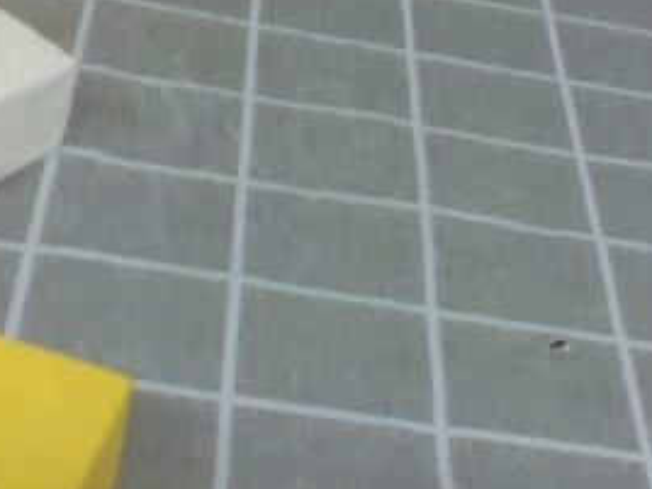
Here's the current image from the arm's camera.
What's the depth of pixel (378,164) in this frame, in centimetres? Relative to the camera, pixel (378,164) sits at a depth of 39.8 centimetres.
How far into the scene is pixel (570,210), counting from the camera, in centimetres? The distance from the camera to pixel (570,210) is 40.0 centimetres.
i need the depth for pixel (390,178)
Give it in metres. Pixel (390,178) lies at roughly 0.393 metres from the camera.
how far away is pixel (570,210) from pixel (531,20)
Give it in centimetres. Taking depth into account, pixel (531,20) and pixel (570,210) are 9.8 centimetres apart.
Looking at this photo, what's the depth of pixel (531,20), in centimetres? Pixel (531,20) is at a depth of 47.5 centimetres.
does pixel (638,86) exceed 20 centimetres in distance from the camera yes
